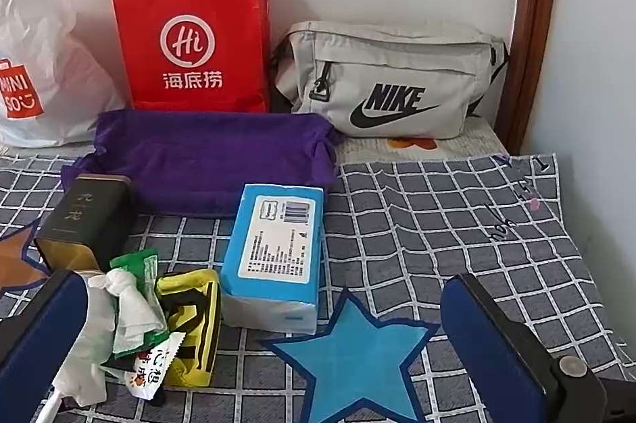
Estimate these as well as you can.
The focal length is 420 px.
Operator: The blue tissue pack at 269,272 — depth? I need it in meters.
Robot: 0.364 m
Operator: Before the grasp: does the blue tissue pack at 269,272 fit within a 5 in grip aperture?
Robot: yes
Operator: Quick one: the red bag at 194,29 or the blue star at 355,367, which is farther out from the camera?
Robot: the red bag
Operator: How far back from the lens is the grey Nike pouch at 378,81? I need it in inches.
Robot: 23.9 in
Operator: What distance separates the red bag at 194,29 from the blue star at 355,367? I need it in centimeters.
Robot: 50.0 cm
